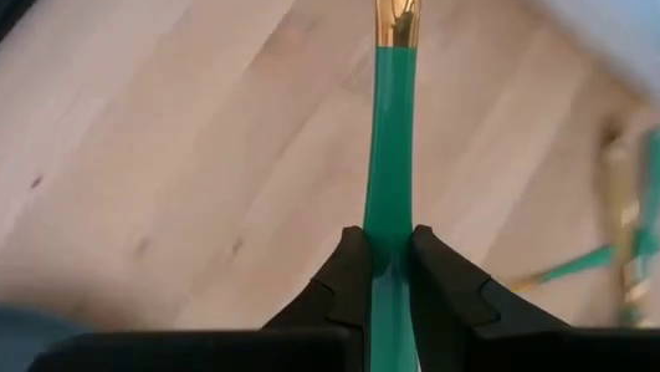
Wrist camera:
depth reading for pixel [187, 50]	23.1cm
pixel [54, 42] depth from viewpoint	22.2cm
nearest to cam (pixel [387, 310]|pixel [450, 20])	Pixel [387, 310]
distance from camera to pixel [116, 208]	22.3cm
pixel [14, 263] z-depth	21.6cm
